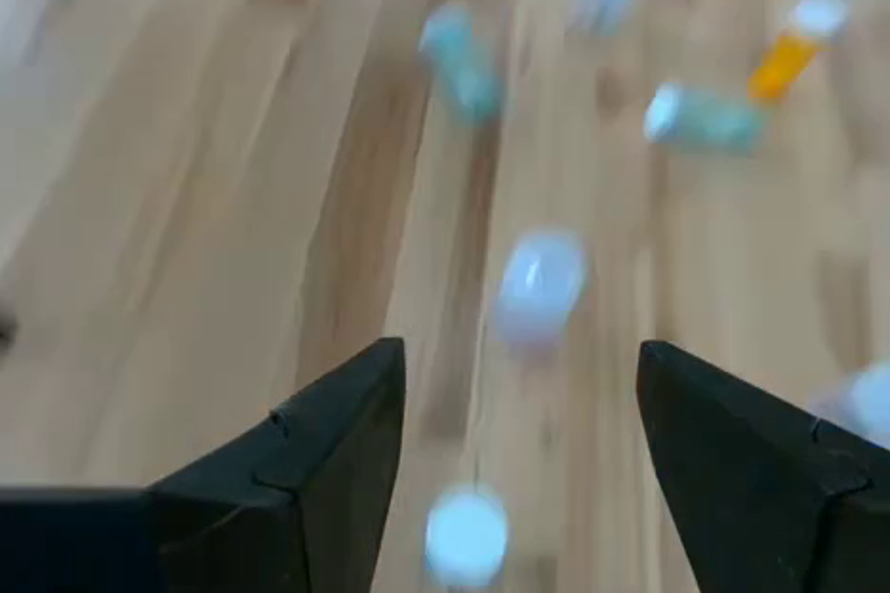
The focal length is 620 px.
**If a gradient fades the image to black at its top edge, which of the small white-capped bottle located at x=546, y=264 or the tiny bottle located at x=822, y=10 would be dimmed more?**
The tiny bottle.

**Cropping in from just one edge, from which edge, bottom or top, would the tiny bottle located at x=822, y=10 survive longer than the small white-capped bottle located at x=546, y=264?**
Bottom.

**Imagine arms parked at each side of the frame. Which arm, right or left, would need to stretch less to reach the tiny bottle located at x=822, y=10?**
Right.

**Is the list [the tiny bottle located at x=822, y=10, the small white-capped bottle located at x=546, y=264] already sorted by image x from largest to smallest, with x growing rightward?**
Yes.

